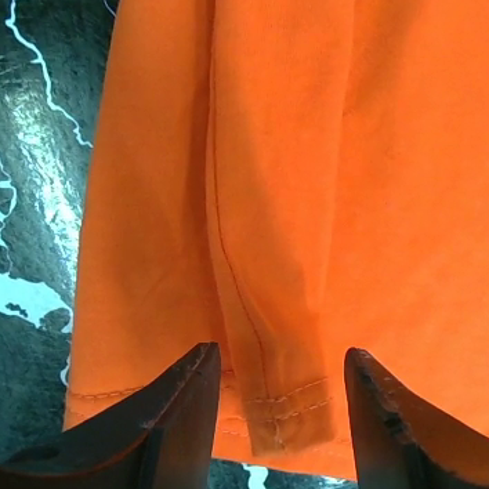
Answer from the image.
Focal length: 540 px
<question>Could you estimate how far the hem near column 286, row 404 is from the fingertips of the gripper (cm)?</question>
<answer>3.0 cm.</answer>
